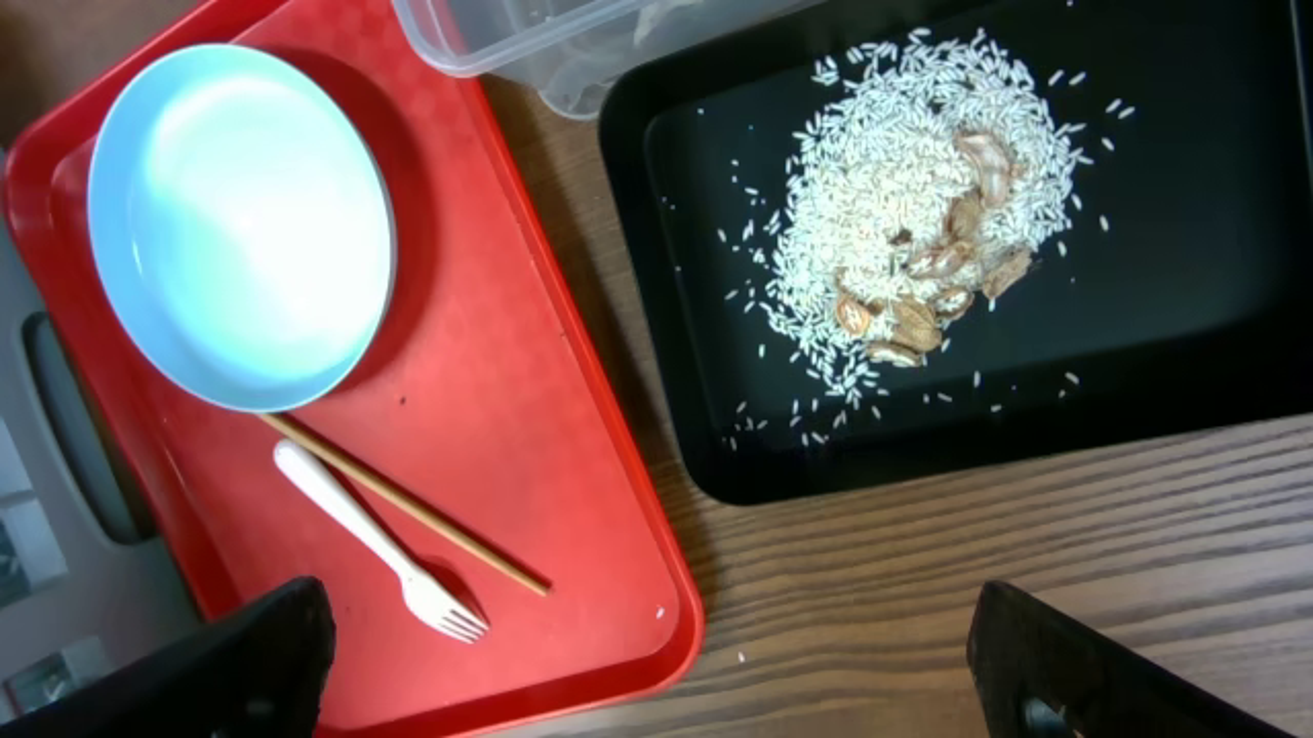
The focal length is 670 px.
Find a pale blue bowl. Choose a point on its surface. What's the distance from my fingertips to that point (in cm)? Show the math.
Where the fingertips would meet: pixel (648, 611), depth ≈ 9.5 cm
Pale blue bowl: pixel (239, 212), depth ≈ 35.2 cm
Ahead = object depth − fingertip depth = 35.2 − 9.5 = 25.7 cm
Right of the fingertips ≈ -21.9 cm
Down from the fingertips ≈ -11.8 cm
Total distance = √(ahead² + right² + down²) = √(25.7² + (-21.9)² + (-11.8)²) = 35.8 cm
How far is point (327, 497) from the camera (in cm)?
37.0
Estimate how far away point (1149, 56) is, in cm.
25.2
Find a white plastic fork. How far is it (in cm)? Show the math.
Pixel: (431, 601)
Opposite edges: (275, 449), (472, 641)
Apparent size = √((472 − 275)² + (641 − 449)²) = 275 px
Physical size ≈ 15.4 cm
Depth = focal length × physical size / apparent size = 670 × 15.4 / 275 = 37.5 cm
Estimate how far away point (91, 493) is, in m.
0.39
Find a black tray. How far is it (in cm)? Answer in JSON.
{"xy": [1178, 331], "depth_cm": 26.6}
